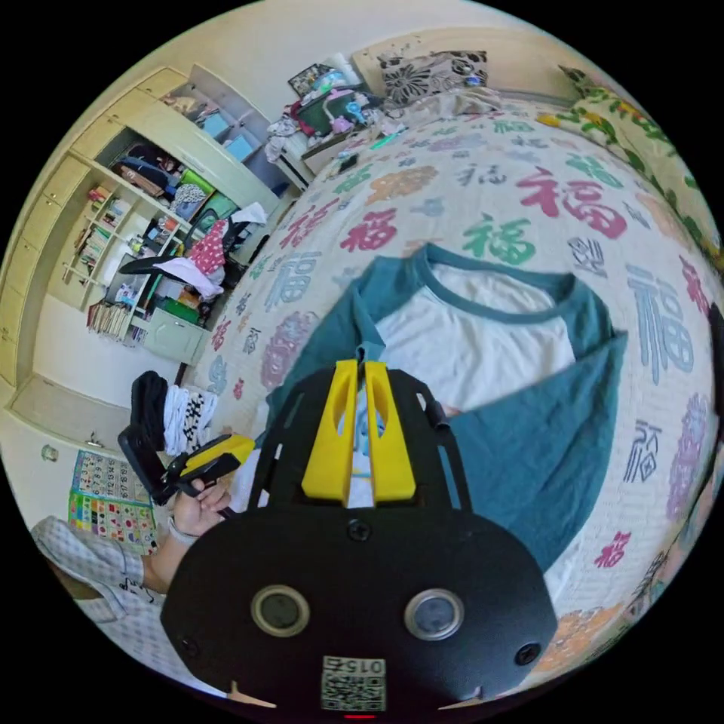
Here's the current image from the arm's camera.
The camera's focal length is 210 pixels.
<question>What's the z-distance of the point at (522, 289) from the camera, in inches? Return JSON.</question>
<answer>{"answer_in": 7.2}</answer>
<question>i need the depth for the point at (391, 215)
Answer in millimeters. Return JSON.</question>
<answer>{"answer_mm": 330}</answer>
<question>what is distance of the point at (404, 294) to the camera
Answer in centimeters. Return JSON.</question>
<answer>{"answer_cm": 25.3}</answer>
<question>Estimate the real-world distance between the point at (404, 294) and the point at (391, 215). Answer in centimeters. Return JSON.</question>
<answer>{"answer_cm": 20.3}</answer>
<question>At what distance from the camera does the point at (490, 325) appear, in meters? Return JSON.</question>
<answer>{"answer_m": 0.191}</answer>
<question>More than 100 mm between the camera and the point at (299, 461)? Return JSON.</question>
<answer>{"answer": false}</answer>
